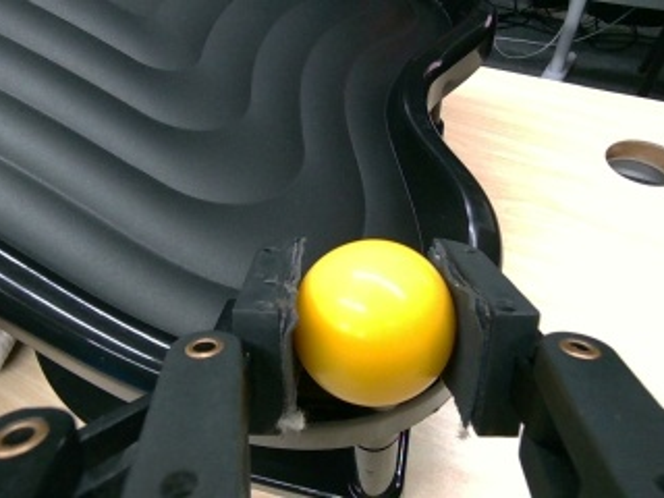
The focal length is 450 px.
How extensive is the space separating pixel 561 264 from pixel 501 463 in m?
0.12

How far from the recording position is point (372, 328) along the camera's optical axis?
0.08 m

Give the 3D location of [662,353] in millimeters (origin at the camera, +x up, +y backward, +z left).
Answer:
(-51, -220, -162)

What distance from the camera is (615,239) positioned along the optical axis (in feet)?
0.88

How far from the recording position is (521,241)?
27.2cm

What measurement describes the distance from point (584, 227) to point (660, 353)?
0.09 meters

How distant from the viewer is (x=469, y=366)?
0.08 meters

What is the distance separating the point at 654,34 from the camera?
5.459 feet

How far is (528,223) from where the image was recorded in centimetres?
28.2

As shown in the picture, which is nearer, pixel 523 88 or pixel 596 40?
pixel 523 88

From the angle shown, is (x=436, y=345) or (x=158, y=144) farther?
(x=158, y=144)

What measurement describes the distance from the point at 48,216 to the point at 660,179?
368 mm

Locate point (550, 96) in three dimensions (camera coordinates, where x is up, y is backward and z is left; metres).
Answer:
(0.125, -0.370, -0.180)

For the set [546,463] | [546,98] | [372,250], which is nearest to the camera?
[546,463]

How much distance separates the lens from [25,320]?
0.09 meters

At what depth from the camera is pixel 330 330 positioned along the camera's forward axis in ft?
0.26

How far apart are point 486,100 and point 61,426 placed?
0.38 metres

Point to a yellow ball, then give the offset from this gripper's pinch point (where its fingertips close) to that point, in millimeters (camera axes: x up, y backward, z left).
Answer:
(376, 318), offset (-6, 33, 0)
